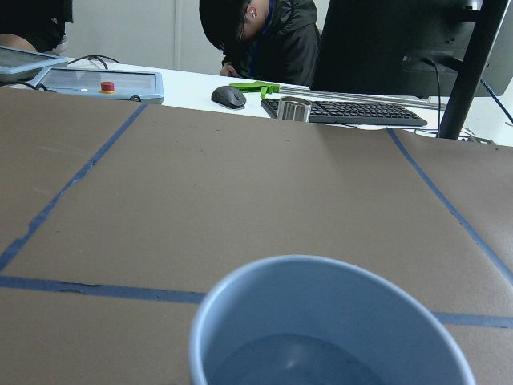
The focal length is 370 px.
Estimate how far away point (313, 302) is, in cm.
15.5
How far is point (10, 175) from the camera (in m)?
0.361
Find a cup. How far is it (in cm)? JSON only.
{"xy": [298, 320], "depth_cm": 16.0}
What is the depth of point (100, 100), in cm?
58.0
